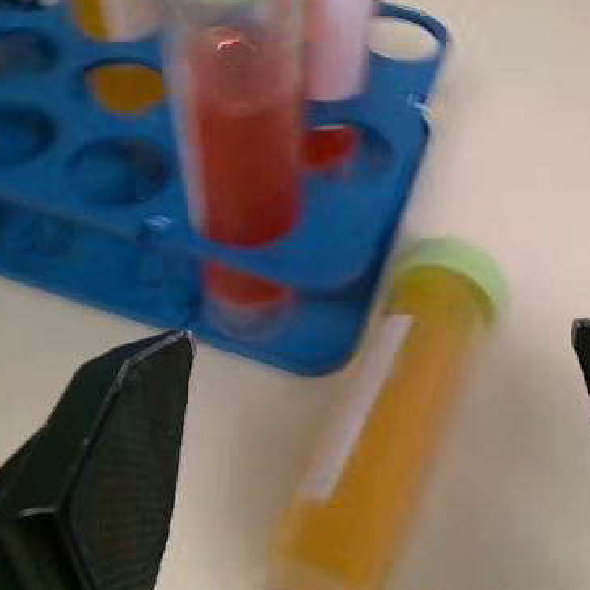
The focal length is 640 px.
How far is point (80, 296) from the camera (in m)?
0.197
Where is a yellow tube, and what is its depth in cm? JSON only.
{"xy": [312, 560], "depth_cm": 13.6}
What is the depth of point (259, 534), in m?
0.164
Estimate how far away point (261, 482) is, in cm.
17.2
